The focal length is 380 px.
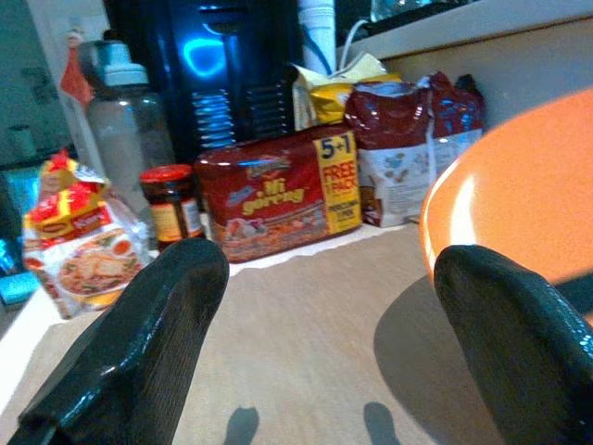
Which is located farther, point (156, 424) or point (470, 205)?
point (470, 205)

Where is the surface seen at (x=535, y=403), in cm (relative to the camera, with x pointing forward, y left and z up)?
(6.5, -4.1, -3.1)

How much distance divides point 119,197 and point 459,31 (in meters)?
0.436

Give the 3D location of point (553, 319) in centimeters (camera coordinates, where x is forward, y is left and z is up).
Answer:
(6.3, -4.2, -1.6)

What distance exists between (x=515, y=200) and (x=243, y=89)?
489 mm

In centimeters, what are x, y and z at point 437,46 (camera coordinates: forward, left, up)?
(50.5, -18.4, 24.0)

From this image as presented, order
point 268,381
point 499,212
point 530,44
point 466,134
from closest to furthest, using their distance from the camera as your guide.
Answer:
1. point 499,212
2. point 268,381
3. point 530,44
4. point 466,134

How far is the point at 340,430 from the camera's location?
0.213 metres

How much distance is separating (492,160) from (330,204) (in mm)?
233

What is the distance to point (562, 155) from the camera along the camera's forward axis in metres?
0.216

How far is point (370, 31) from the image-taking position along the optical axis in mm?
661

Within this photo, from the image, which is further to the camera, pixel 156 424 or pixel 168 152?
pixel 168 152

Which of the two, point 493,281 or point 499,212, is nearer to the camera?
point 493,281

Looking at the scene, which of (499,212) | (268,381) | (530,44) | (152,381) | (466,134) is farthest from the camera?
(466,134)

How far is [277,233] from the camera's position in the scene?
43.8 cm

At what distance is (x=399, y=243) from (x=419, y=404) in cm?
21.9

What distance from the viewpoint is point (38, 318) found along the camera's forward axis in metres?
0.371

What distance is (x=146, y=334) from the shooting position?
0.204 ft

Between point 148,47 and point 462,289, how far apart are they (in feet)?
1.922

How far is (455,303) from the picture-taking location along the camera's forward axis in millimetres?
93

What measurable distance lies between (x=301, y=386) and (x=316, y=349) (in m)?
0.036

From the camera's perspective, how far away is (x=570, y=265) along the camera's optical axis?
183 mm

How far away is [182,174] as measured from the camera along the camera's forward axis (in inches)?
17.49
